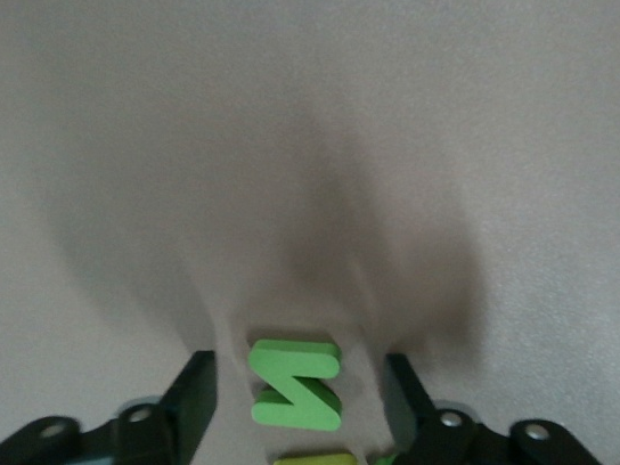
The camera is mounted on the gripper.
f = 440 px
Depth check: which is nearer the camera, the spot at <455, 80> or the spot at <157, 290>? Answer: the spot at <455, 80>
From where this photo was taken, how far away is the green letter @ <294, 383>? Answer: about 0.154 metres
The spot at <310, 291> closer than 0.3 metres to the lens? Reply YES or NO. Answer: YES
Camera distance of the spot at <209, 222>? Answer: about 0.151 metres
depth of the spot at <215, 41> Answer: about 0.135 metres
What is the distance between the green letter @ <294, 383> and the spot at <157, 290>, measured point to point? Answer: about 0.059 metres
